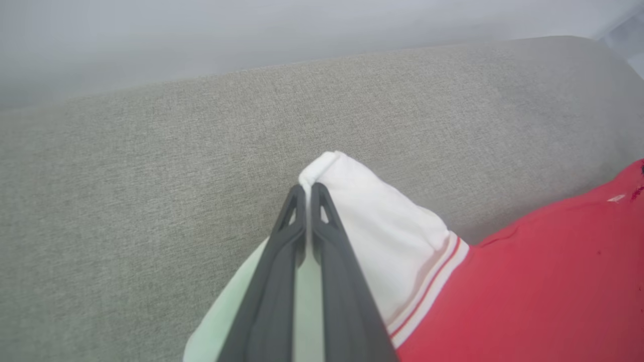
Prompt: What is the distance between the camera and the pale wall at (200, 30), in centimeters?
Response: 34.0

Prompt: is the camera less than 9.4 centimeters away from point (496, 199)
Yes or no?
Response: no

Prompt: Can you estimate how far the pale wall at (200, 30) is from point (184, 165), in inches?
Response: 9.8

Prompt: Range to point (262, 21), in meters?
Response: 0.357

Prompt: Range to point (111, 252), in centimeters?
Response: 16.1

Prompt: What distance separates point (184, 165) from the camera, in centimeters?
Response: 19.3

